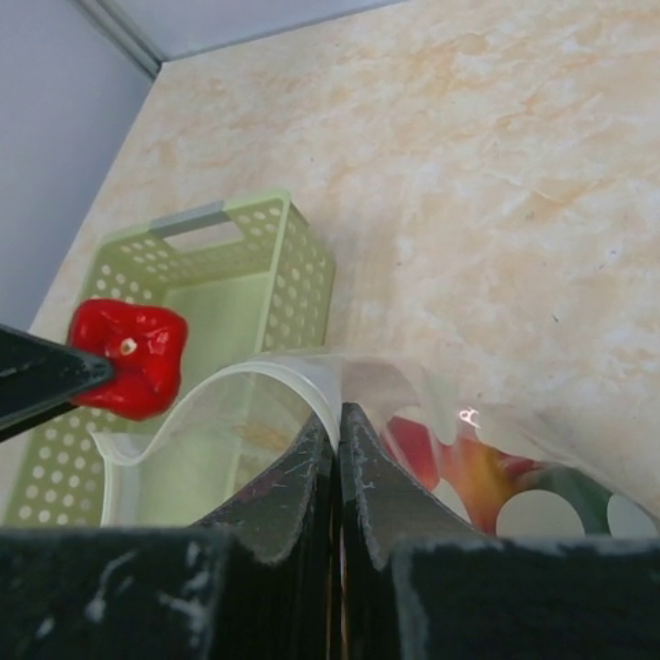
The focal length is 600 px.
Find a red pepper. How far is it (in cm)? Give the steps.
Pixel: (134, 333)
Opposite edges: (115, 412), (133, 305)
Apparent size = √((133 - 115)² + (412 - 305)²) = 109 px
Physical size ≈ 6.2 cm
Depth = focal length × physical size / apparent size = 600 × 6.2 / 109 = 34.1 cm
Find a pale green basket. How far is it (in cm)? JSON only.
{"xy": [227, 261], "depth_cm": 51.2}
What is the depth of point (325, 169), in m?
0.54
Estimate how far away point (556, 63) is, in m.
0.47
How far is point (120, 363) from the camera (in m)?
0.33
